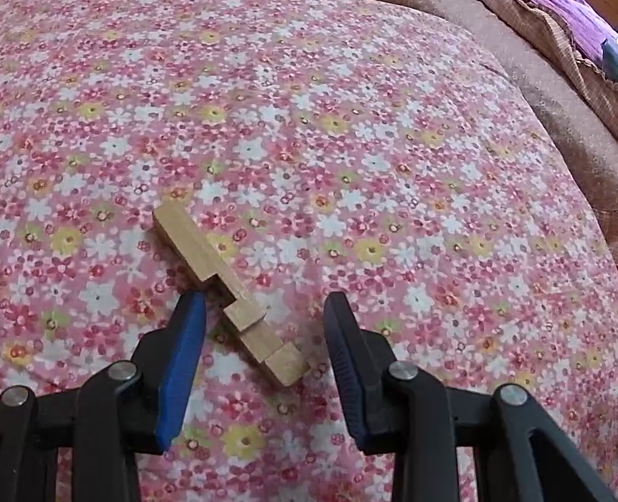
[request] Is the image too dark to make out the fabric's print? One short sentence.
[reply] No, it's bright enough to see the print clearly.
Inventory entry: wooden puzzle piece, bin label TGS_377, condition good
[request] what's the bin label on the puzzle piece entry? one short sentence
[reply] The bin label is TGS_377.
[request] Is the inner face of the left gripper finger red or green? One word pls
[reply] Blue
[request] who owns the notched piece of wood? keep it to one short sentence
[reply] I can't tell who owns it from the photo.
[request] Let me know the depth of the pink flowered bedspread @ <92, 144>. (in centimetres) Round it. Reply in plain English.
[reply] It's 14 centimetres away.
